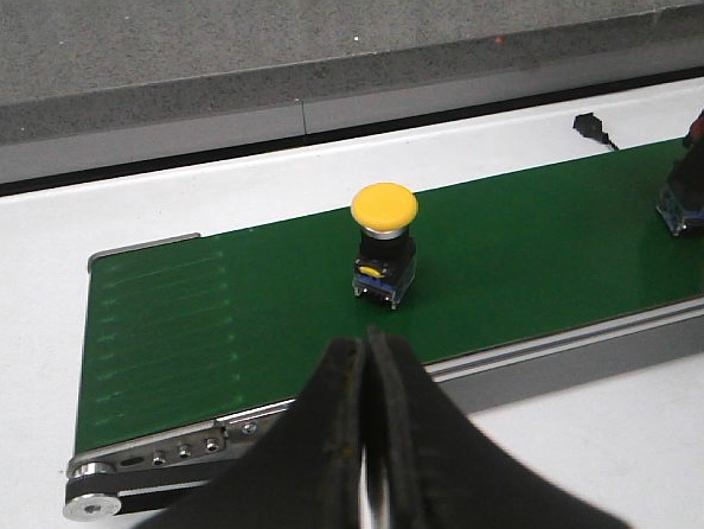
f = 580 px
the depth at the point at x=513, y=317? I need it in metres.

approx. 0.361m

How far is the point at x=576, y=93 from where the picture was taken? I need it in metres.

approx. 0.646m

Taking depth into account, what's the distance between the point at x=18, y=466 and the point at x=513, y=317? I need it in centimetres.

approx. 33.2cm

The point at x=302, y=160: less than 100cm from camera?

yes

